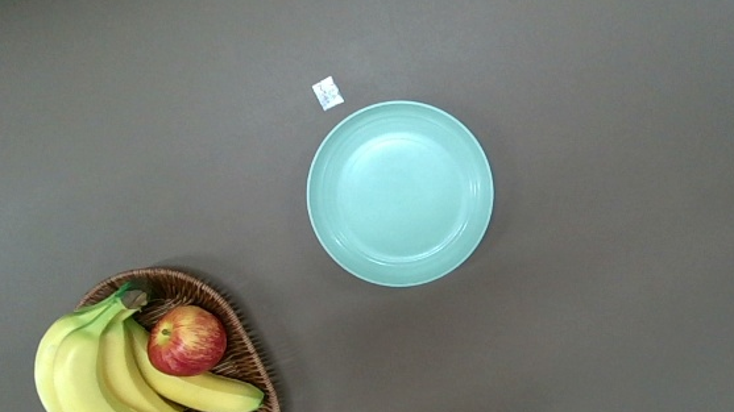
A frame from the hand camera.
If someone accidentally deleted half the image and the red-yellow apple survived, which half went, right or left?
right
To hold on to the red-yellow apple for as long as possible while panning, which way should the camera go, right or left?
left
